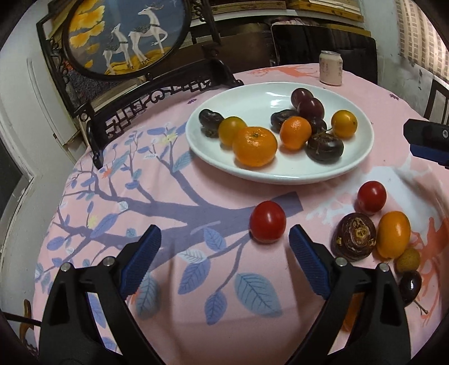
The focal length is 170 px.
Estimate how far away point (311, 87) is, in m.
0.257
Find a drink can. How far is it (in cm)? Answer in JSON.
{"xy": [331, 69], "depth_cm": 30.3}
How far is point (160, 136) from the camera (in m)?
0.293
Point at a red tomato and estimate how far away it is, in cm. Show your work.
Pixel: (268, 222)
Endpoints: (267, 200), (267, 244)
Span in pixels = 244 - 200 = 44 px
True span ~ 3.4 cm
Distance from the camera = focal length * true span / span in pixels = 170 * 3.4 / 44 = 13.1 cm
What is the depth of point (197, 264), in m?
0.130
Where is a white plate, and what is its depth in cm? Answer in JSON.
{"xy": [252, 101], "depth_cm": 28.9}
